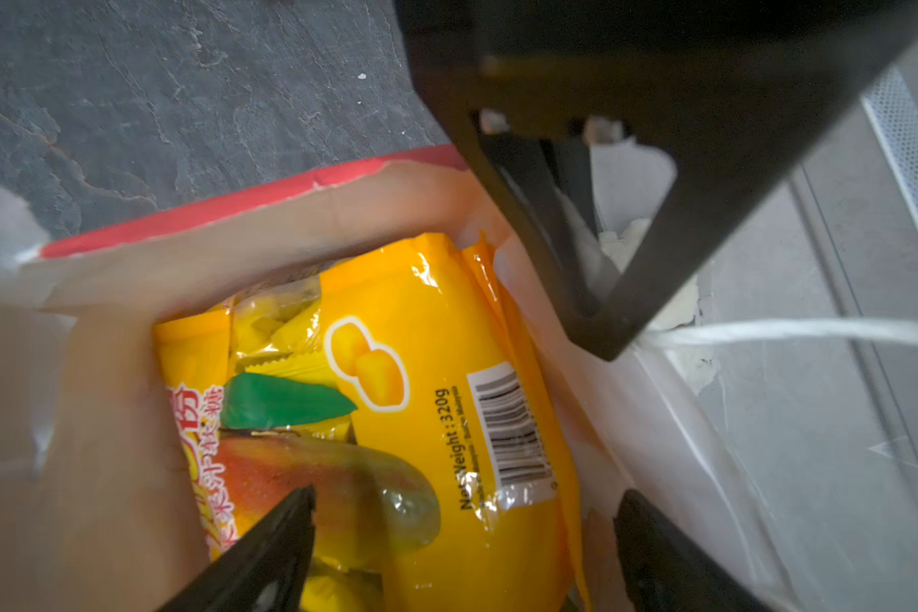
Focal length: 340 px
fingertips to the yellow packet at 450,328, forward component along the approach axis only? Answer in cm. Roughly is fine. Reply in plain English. The axial distance from the jaws to the yellow packet at 450,328 is 4 cm.
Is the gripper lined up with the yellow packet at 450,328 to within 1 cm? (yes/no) no
